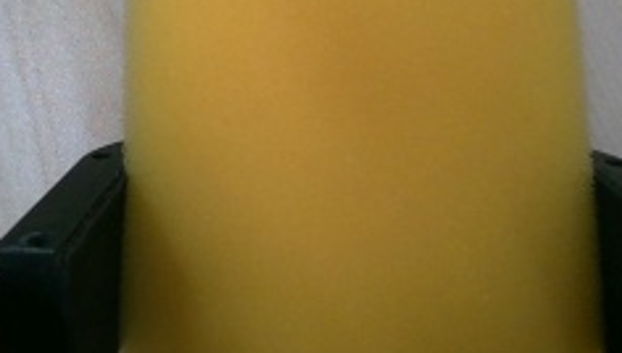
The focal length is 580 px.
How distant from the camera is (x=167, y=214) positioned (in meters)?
0.082

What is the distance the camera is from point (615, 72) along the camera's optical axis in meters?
0.118

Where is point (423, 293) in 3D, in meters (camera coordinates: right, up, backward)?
(0.015, -0.016, -0.081)

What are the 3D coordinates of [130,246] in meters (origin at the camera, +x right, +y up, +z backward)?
(-0.026, -0.010, -0.083)

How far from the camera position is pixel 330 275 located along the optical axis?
0.265 feet

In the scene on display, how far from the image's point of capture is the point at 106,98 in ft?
0.378

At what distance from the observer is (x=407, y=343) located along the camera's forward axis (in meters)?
0.081

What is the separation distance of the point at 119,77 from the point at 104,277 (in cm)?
5.3

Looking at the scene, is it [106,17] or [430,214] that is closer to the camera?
[430,214]

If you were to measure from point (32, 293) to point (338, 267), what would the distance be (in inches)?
1.52

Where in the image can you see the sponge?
(354, 143)

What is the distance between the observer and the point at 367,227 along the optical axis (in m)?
0.081

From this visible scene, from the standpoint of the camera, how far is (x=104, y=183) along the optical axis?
80mm

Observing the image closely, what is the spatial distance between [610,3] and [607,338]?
7.2 centimetres

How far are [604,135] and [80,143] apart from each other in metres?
0.106

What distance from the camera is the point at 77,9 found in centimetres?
11.6

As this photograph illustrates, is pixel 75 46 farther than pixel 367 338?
Yes

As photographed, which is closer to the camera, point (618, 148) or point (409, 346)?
point (409, 346)
